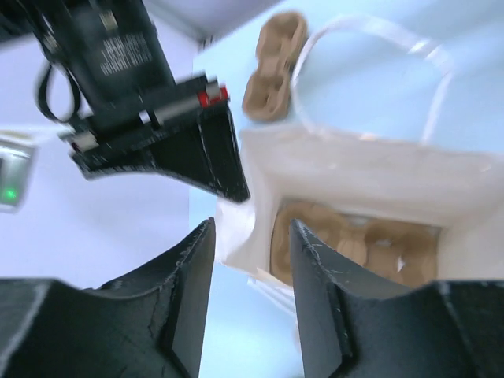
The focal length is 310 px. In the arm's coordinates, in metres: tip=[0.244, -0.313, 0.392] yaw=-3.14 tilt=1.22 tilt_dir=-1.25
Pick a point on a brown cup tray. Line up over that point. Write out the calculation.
Brown cup tray: at (354, 245)
Going straight down, the gripper lands at: (427, 247)
Offset right in the picture ≈ -0.074 m
Offset up in the picture ≈ 0.003 m
Picture right, in the arm's axes = (cos(yaw), sin(yaw)) = (cos(-3.14), sin(-3.14)) = (-1.000, -0.002)
Picture up, in the arm's axes = (-sin(yaw), cos(yaw)) = (0.002, -1.000)
Move = offset right · picture right + offset up · picture up = -0.074 · (-1.000, -0.002) + 0.003 · (0.002, -1.000) = (0.074, -0.003) m
Goal = tip + move = (0.244, -0.313) + (0.074, -0.003) = (0.318, -0.316) m
Distance to move = √(0.074² + (-0.003)²) = 0.074 m
Already lined up (within 0.02 m)? 0.074 ≥ 0.02, so no
